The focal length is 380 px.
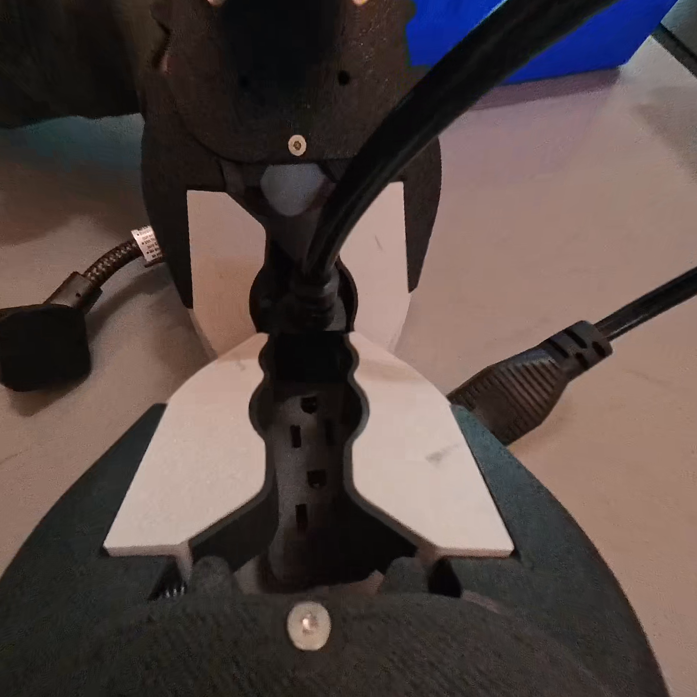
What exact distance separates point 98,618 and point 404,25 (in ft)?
0.52

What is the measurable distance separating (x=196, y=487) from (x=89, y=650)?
0.03 metres

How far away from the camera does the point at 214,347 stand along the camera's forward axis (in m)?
0.14

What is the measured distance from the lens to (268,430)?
0.453 ft

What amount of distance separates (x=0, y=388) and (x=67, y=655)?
0.561ft

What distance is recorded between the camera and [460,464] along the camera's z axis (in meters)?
0.08

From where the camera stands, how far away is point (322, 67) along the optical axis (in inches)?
4.57

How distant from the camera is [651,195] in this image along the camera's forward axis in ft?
0.89

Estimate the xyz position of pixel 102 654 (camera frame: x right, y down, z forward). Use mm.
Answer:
(-31, 38, 42)

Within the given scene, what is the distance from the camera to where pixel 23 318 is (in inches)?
5.48

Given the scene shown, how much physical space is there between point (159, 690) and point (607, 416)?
8.21 inches

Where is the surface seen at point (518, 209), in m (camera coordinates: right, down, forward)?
(0.102, -0.085, 0.250)

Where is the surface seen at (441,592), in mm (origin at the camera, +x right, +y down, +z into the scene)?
(15, 42, 65)

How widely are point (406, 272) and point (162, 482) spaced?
112mm

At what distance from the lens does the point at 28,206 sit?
20.4 centimetres

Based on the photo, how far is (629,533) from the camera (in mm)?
169

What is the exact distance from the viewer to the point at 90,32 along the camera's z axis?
0.16m
